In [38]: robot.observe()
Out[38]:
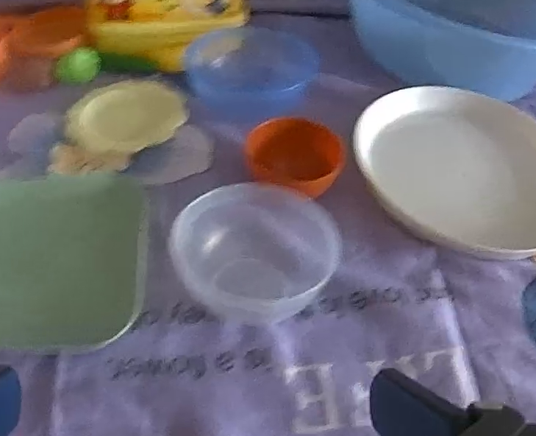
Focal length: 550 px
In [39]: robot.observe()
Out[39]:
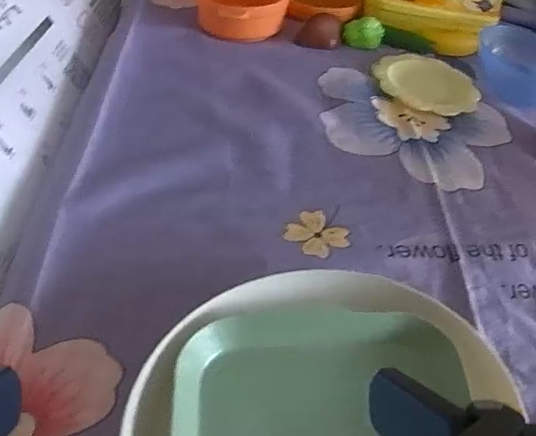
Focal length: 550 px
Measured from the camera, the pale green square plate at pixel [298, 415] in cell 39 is 24.3 centimetres away.
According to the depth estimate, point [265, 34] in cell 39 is 50.5 centimetres from the camera.
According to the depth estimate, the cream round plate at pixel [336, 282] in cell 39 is 28.6 centimetres from the camera.
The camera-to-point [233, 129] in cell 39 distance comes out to 40.6 centimetres.
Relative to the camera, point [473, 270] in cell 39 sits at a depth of 32.5 centimetres.
